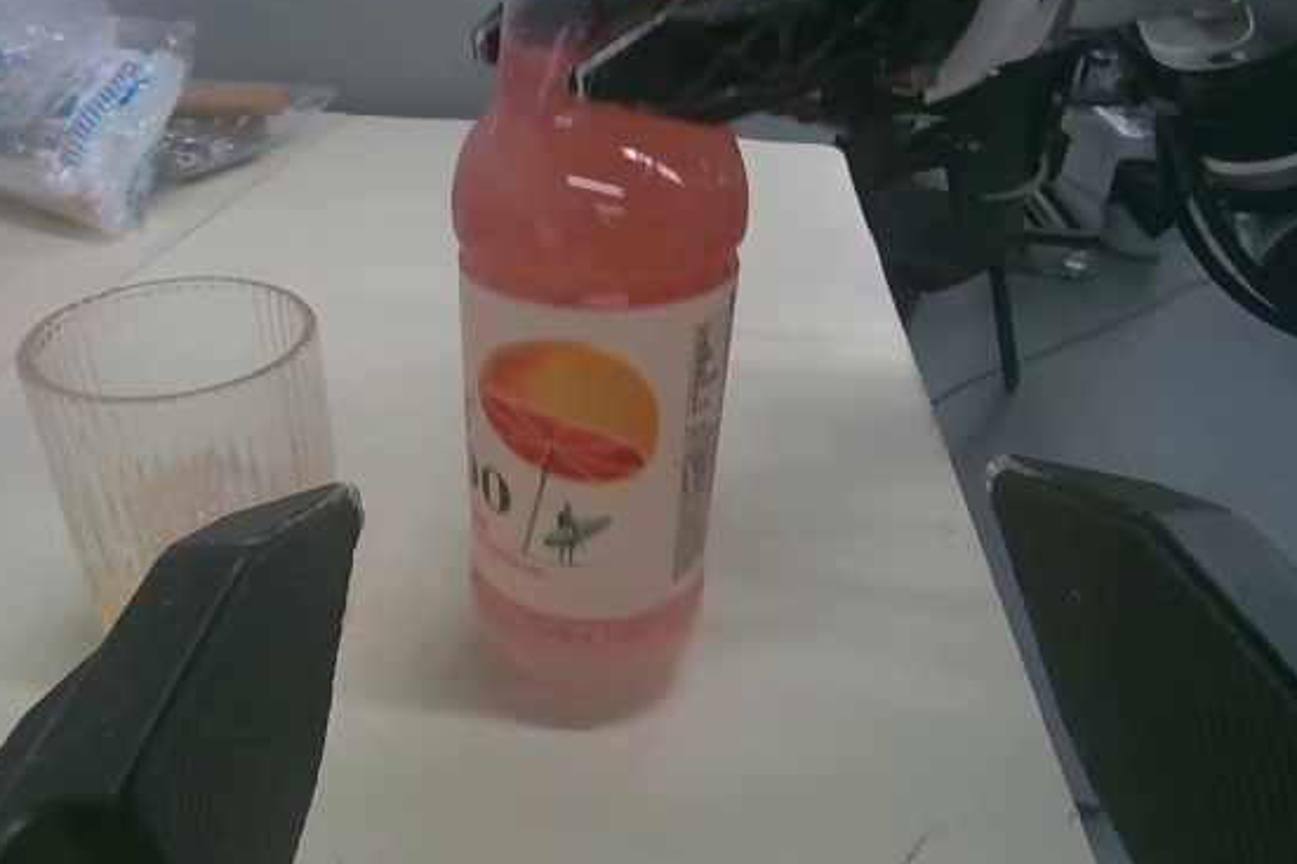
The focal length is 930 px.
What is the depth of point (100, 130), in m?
0.499
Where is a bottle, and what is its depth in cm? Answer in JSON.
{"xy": [599, 215], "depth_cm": 17.6}
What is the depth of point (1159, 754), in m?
0.072
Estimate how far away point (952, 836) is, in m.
0.213
